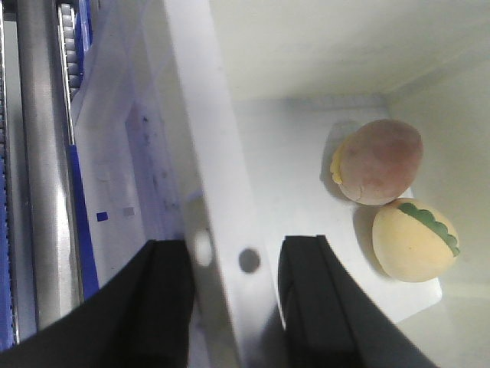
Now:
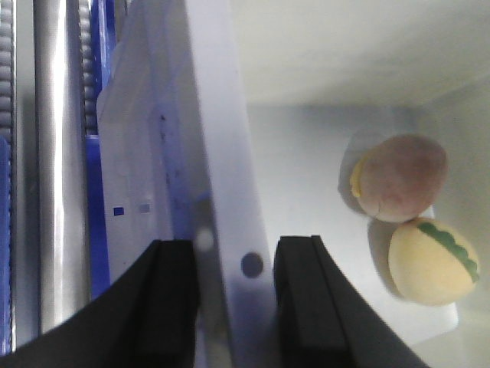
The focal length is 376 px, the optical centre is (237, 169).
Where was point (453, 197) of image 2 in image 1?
[429, 177]
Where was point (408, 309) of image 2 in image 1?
[393, 286]
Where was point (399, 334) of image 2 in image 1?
[386, 310]
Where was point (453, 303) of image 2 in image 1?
[436, 278]
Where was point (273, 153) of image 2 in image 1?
[254, 147]
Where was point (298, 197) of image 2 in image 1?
[281, 187]
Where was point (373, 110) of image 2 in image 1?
[347, 100]
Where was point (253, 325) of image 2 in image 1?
moved
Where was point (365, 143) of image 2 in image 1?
[342, 132]
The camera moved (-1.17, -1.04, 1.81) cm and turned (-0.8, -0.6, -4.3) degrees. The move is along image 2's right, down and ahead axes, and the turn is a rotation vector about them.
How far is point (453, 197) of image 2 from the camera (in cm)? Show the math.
Same point in image 1: (429, 177)
Lens distortion: small
Without the rotation = (429, 177) rotated by (0.8, 0.6, 4.3) degrees = (433, 186)
Parallax in x = 433 - 453 = -20 px
Pixels from centre = 433 - 237 = 196 px
Depth = (focal length × move right - pixels from centre × move ahead) / parallax = (376 × (-1.17) - 196 × 1.81) / (-20) = (-439.92 - 354.76) / (-20) = -794.68 / (-20) = 39.7 cm
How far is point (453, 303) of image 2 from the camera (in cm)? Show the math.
Same point in image 1: (436, 278)
Lens distortion: small
Without the rotation = (436, 278) rotated by (0.8, 0.6, 4.3) degrees = (432, 288)
Parallax in x = 432 - 453 = -21 px
Pixels from centre = 432 - 237 = 195 px
Depth = (focal length × move right - pixels from centre × move ahead) / parallax = (376 × (-1.17) - 195 × 1.81) / (-21) = (-439.92 - 352.95) / (-21) = -792.87 / (-21) = 37.8 cm
